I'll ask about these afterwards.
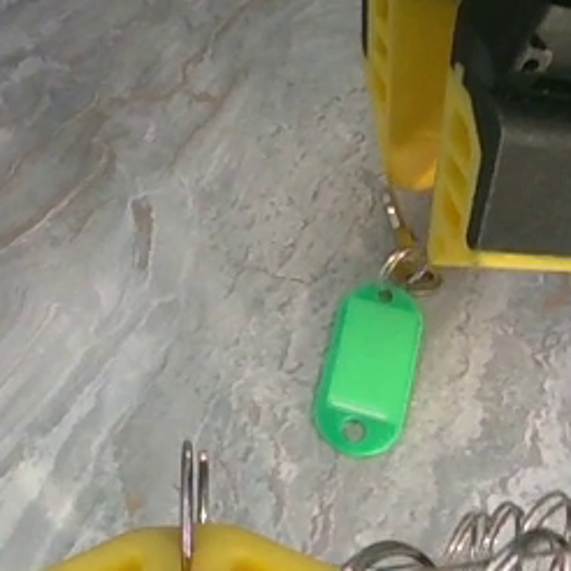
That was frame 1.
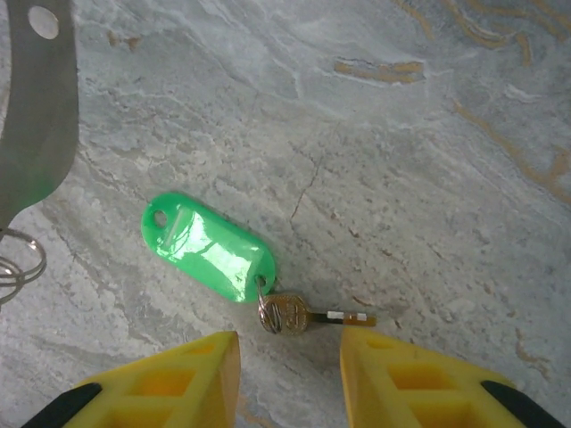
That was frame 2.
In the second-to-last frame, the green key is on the right.
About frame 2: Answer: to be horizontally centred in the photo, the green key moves right.
